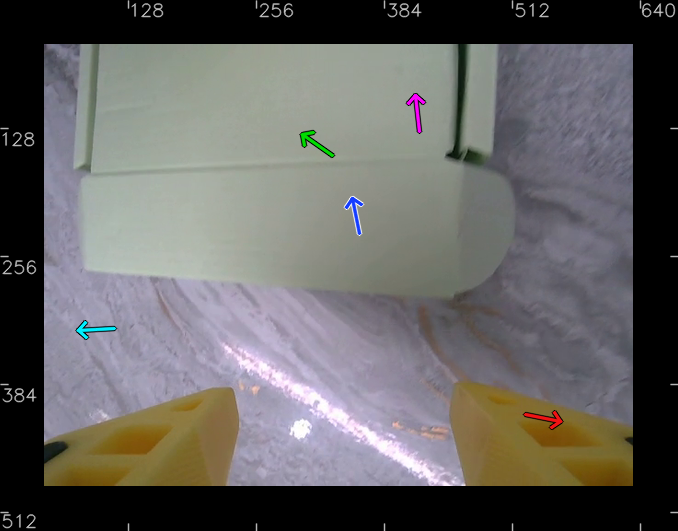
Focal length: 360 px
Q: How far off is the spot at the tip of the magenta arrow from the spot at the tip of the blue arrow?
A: 3.5 cm
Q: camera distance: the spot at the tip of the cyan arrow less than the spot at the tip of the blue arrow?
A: nope
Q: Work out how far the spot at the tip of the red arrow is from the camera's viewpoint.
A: 7.0 cm
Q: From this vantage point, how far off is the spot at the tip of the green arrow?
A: 11.6 cm
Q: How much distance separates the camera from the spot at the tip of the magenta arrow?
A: 10.4 cm
